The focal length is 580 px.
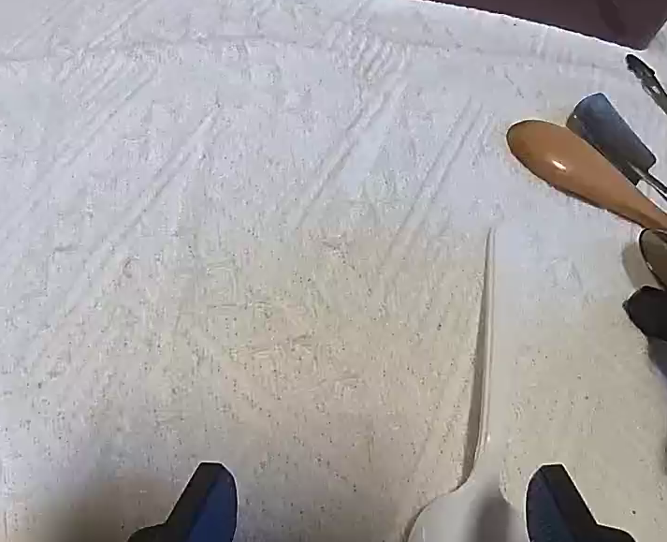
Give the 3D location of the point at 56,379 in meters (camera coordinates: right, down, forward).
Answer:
(-0.074, 0.027, 0.139)

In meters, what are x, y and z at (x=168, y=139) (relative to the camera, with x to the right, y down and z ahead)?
(-0.055, -0.044, 0.184)

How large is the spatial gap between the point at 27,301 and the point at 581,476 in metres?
0.167

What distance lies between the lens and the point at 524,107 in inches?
8.80

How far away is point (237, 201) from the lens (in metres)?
0.176

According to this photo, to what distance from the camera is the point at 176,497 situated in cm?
13.0

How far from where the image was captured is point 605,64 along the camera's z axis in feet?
0.846

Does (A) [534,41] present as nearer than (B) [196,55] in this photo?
No

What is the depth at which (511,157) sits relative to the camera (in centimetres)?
20.7

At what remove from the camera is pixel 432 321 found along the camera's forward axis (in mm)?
166

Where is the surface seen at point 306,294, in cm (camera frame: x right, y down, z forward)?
(-0.8, 0.7, 16.3)

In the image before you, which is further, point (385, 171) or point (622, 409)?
point (385, 171)

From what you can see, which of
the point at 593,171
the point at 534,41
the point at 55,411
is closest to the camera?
the point at 55,411

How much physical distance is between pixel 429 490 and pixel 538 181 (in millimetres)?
122

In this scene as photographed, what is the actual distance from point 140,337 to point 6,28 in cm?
16.1

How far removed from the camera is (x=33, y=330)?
0.144 m

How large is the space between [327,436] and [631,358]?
0.106m

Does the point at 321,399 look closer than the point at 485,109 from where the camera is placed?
Yes

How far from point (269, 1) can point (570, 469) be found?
0.215 metres

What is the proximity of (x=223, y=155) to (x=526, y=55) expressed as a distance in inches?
5.93

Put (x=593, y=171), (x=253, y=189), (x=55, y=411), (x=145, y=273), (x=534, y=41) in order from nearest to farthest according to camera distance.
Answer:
(x=55, y=411) → (x=145, y=273) → (x=253, y=189) → (x=593, y=171) → (x=534, y=41)

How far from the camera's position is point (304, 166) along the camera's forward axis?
0.611 feet

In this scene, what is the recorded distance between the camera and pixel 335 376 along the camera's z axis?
0.499 ft
